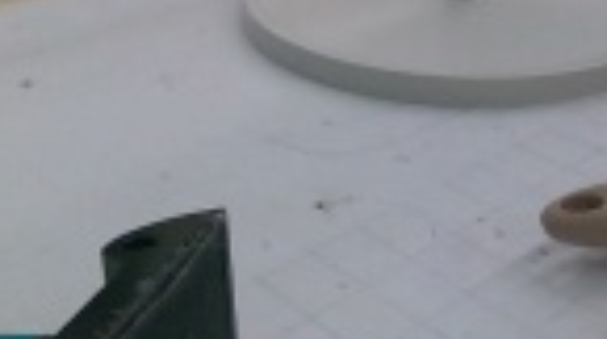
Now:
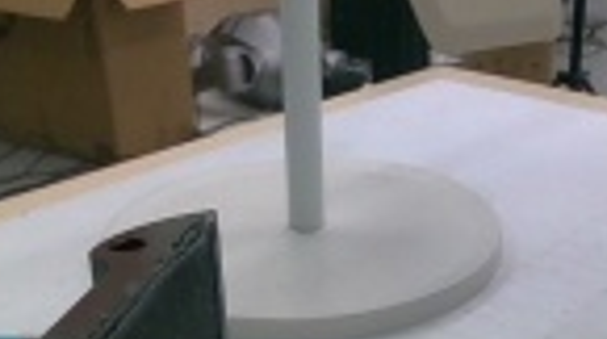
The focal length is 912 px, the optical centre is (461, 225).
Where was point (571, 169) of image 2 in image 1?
out of view
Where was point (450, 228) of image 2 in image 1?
out of view
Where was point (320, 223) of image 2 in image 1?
out of view
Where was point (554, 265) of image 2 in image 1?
out of view
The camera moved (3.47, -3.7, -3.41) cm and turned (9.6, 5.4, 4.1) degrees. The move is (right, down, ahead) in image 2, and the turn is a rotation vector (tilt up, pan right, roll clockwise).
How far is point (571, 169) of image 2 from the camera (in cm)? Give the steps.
In image 1: out of view, so can't triangulate
Depth by eye ≈ 60.8 cm
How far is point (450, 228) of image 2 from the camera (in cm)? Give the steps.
In image 1: out of view, so can't triangulate
Depth by eye ≈ 48.9 cm
